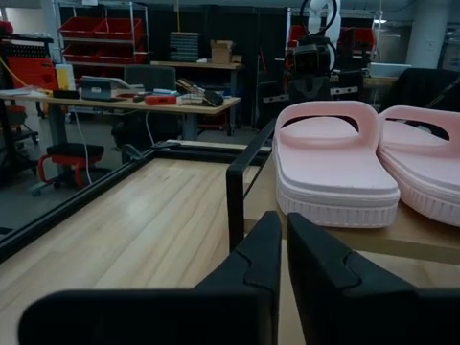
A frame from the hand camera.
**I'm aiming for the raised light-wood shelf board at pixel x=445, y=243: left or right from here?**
Right

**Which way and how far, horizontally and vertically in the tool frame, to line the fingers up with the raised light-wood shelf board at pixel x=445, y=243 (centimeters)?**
10.4cm right, 4.7cm down

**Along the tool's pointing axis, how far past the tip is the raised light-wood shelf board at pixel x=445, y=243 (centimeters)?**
Approx. 6.4cm

